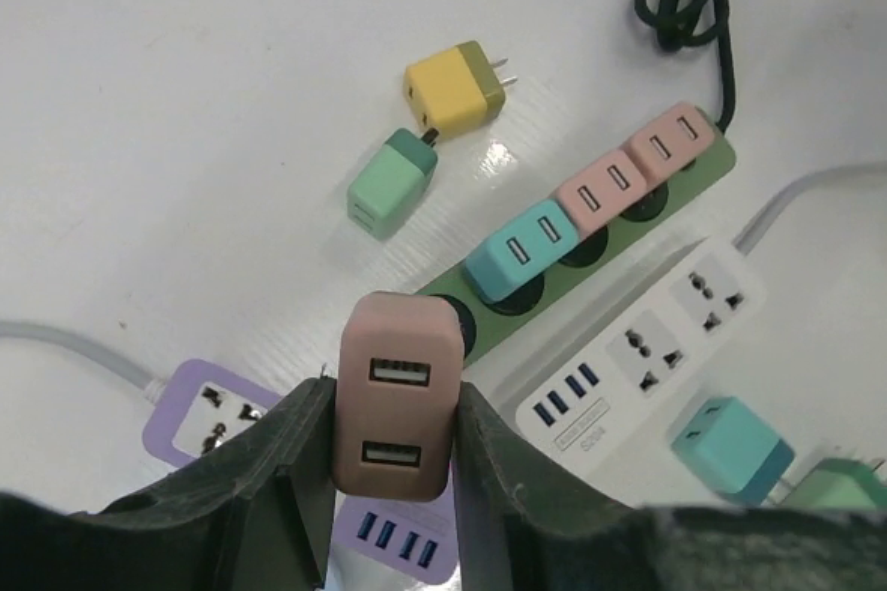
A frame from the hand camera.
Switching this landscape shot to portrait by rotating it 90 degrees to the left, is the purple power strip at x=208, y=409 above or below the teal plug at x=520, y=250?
below
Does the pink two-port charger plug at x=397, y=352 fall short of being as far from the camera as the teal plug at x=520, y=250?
yes
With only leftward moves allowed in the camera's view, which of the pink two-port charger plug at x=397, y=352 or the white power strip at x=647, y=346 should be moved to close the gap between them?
the white power strip
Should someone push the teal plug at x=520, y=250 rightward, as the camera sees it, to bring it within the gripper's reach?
no
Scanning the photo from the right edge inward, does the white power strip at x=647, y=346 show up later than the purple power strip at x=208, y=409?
no
